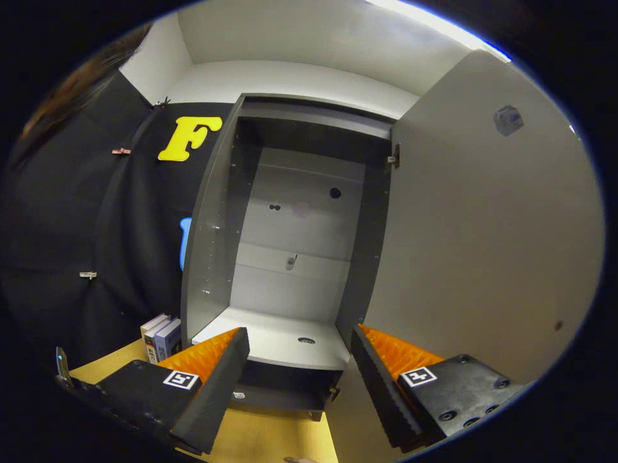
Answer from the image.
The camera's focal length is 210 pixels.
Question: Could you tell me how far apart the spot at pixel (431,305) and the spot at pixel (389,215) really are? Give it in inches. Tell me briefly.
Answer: roughly 9.6 in

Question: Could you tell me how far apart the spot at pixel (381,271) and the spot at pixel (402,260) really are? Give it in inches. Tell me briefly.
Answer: roughly 3.1 in

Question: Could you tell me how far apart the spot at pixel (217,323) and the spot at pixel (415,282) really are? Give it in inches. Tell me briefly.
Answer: roughly 19.0 in

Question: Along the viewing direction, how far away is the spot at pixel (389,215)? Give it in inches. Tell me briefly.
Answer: I'd estimate 16.1 in.

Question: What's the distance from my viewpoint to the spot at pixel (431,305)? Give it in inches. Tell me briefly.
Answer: Around 8.4 in.

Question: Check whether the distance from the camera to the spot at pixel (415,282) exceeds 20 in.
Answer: Nope

